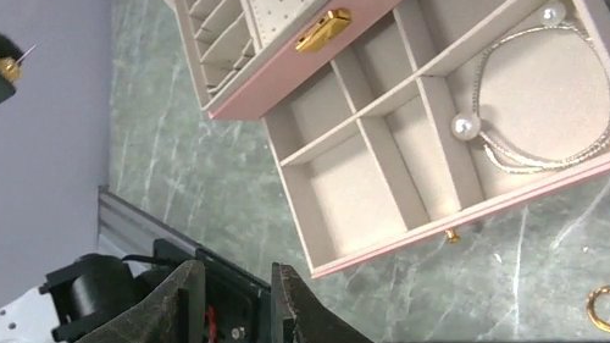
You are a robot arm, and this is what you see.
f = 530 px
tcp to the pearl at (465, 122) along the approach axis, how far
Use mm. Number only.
136
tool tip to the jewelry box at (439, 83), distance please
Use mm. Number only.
202
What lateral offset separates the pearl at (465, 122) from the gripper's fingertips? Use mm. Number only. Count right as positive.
+116
